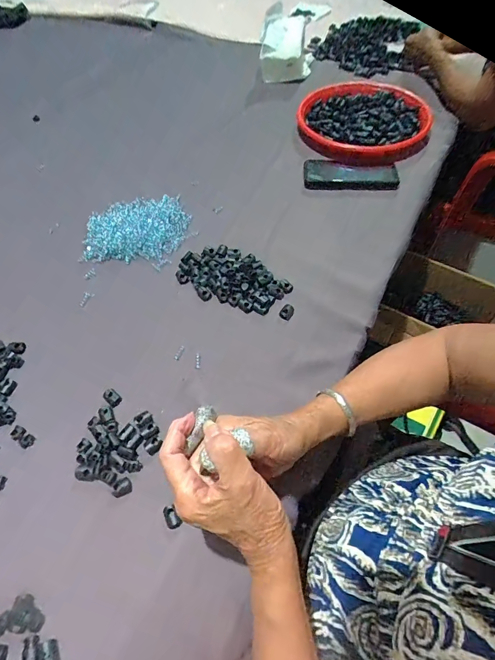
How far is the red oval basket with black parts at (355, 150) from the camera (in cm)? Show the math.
Endpoints: (295, 115), (431, 129)
True span ≈ 26.6 cm
Span in pixels = √((431 − 295)² + (129 − 115)²) = 137 px
Focal length ≈ 370 px
Depth = focal length × true span ÷ span in pixels = 370 × 26.6 ÷ 137 = 71.8 cm
